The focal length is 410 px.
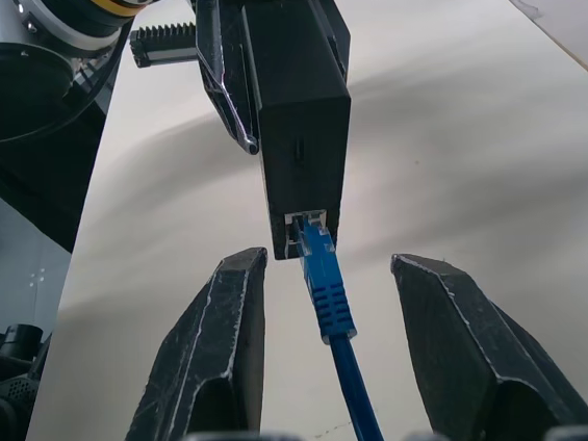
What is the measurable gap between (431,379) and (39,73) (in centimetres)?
27.5

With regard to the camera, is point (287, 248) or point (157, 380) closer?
point (157, 380)

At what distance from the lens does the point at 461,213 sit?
22.3 cm

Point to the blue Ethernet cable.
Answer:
(330, 292)

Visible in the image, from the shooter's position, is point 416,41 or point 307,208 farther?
point 416,41

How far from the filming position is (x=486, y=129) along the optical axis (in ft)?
0.832

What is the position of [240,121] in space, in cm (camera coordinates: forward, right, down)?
(10.6, -1.4, -2.6)

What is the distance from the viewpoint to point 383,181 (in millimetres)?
251

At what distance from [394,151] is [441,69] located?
3.47 inches

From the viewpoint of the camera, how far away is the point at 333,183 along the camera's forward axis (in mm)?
107

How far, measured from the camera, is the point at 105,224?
0.310 m

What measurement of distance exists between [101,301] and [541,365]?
26.4 centimetres

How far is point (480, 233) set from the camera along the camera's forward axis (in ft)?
0.697

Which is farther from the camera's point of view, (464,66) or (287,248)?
(464,66)

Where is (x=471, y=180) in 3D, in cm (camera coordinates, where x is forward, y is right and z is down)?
(23.4, 10.2, -2.3)

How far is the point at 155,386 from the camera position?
0.199 ft

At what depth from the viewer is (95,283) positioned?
278 mm

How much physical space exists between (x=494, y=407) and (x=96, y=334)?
0.248 m
